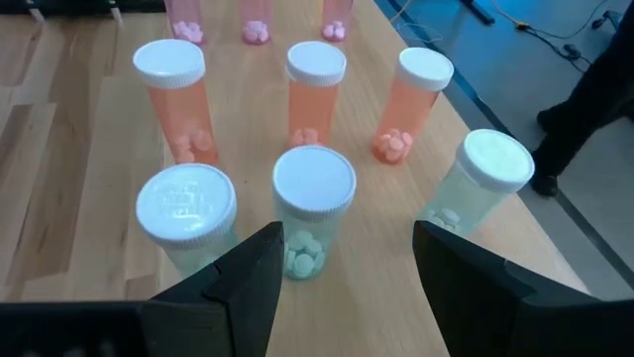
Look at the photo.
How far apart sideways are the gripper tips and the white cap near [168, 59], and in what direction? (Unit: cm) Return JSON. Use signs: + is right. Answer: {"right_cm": -7.3}
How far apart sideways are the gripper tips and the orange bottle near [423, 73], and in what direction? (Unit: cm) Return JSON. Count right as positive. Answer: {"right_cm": 3.6}
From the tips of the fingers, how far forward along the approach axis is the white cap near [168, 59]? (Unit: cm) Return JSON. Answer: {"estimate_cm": 4.0}
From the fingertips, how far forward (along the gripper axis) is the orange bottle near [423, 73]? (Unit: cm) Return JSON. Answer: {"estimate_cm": 6.0}
